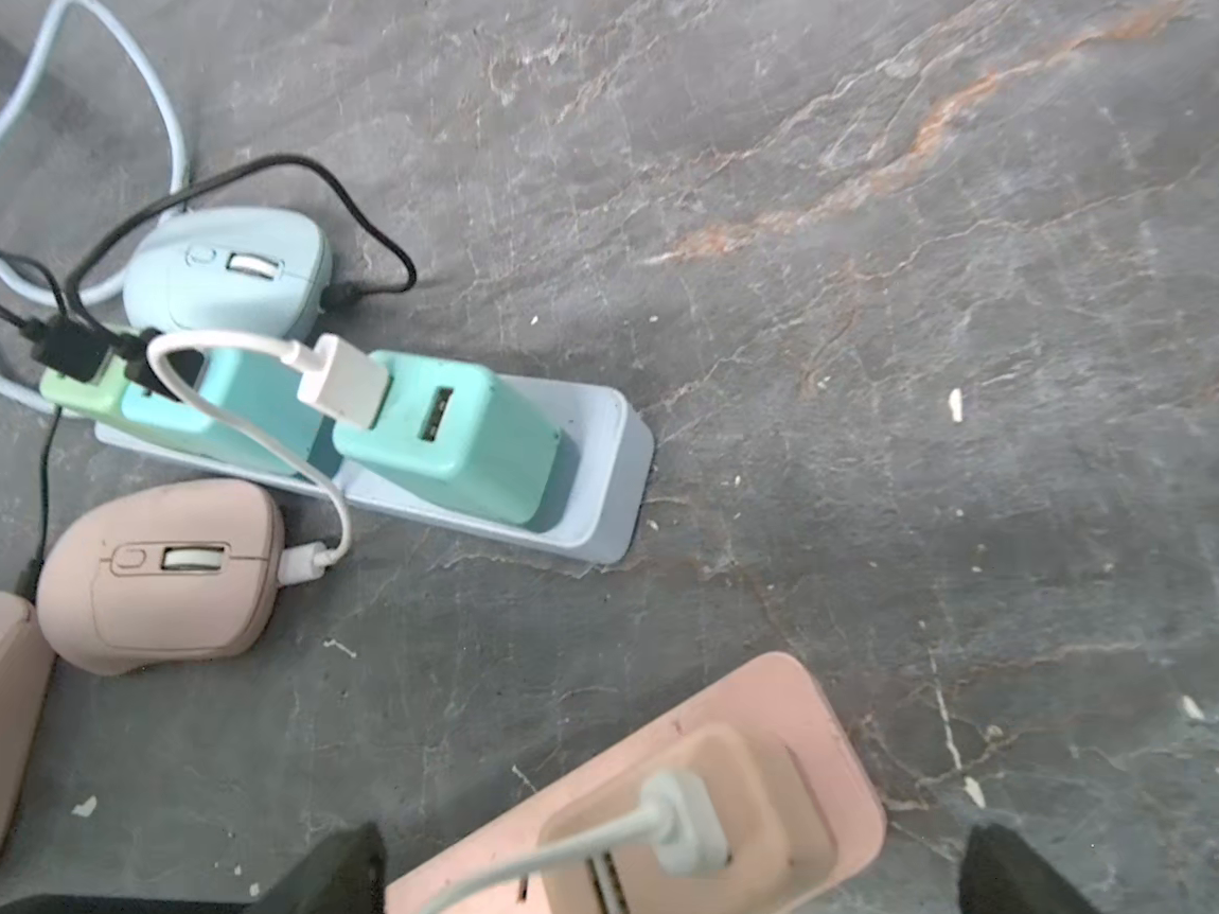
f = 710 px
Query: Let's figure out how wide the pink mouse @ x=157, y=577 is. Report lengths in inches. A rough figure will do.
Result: 2 inches
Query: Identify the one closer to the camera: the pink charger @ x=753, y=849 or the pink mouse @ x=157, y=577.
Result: the pink charger
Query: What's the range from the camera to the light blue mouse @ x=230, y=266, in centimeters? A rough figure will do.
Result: 28 centimeters
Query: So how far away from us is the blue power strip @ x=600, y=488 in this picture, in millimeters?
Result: 191 millimeters
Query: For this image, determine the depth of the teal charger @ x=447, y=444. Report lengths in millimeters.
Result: 154 millimeters
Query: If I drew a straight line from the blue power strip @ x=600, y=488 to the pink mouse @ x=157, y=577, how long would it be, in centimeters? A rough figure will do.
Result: 16 centimeters
